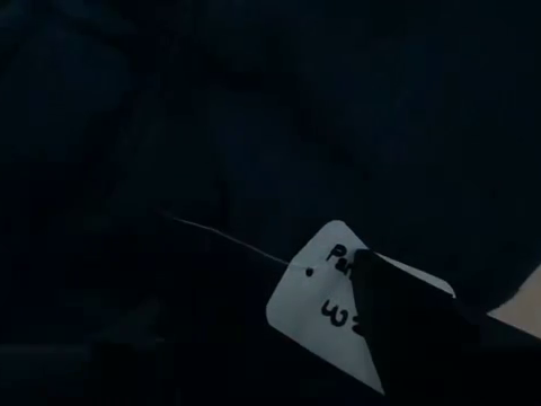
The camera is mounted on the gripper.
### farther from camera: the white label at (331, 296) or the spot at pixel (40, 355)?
The white label at (331, 296).

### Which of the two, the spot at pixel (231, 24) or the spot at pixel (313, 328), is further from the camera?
The spot at pixel (231, 24).

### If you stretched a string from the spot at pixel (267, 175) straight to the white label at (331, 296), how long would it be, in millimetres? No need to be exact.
Roughly 41mm.

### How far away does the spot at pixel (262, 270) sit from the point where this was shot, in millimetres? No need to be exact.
Roughly 106mm.

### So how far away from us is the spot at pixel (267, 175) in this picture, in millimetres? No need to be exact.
Roughly 114mm.

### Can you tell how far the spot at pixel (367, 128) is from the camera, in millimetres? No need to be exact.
Roughly 119mm.

